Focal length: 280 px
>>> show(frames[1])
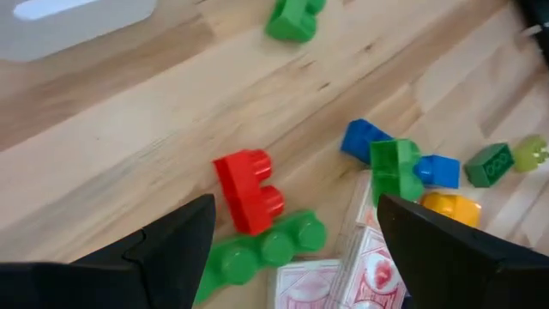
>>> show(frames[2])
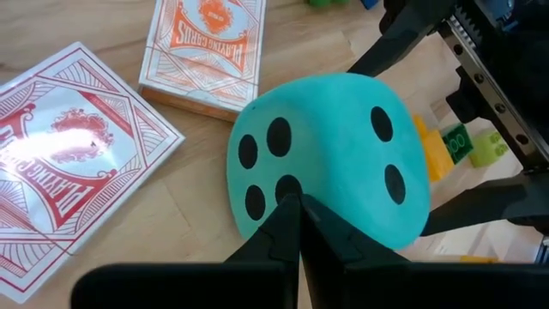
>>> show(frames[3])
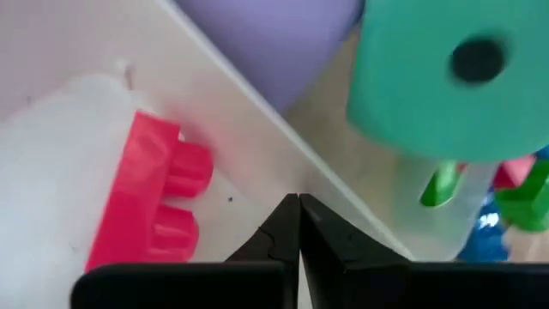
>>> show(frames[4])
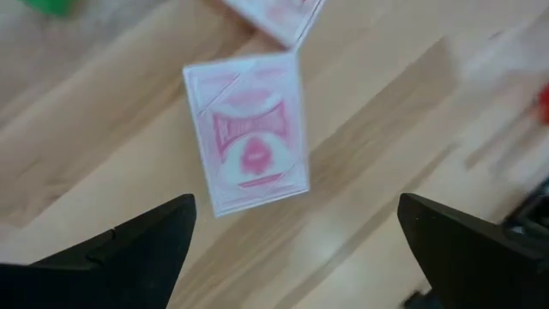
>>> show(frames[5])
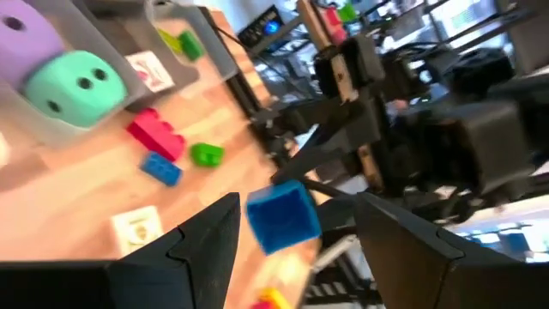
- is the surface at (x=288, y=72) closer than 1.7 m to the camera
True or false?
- False.
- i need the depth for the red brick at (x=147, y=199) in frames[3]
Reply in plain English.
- Seen from the camera, the red brick at (x=147, y=199) in frames[3] lies at a depth of 0.107 m.
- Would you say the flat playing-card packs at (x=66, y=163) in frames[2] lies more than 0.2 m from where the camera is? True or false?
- False.
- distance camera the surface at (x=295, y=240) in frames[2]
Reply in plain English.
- The distance between the lens and the surface at (x=295, y=240) in frames[2] is 0.068 m.
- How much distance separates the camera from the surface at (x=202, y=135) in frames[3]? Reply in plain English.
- The distance between the lens and the surface at (x=202, y=135) in frames[3] is 0.135 m.
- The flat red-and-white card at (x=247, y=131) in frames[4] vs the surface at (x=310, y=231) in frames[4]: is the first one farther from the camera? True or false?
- False.
